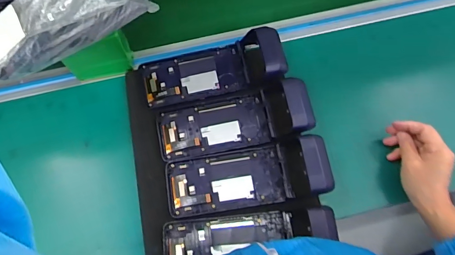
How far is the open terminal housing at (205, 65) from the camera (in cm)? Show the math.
Opposite edges: (145, 90), (282, 47)
Real size ≈ 21.8 cm
Size in pixels = √((282 − 145)² + (90 − 47)²) = 144 px
Focal length ≈ 340 px
Distance from the camera = focal length × real size ÷ size in pixels = 340 × 21.8 ÷ 144 = 51.5 cm
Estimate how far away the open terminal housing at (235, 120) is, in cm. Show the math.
Opposite edges: (159, 143), (309, 101)
Real size ≈ 23.0 cm
Size in pixels = √((309 − 159)² + (143 − 101)²) = 156 px
Distance from the camera = focal length × real size ÷ size in pixels = 340 × 23.0 ÷ 156 = 50.1 cm
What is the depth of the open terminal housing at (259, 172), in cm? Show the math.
Opposite edges: (167, 194), (328, 161)
Real size ≈ 22.5 cm
Size in pixels = √((328 − 167)² + (194 − 161)²) = 164 px
Distance from the camera = focal length × real size ÷ size in pixels = 340 × 22.5 ÷ 164 = 46.6 cm
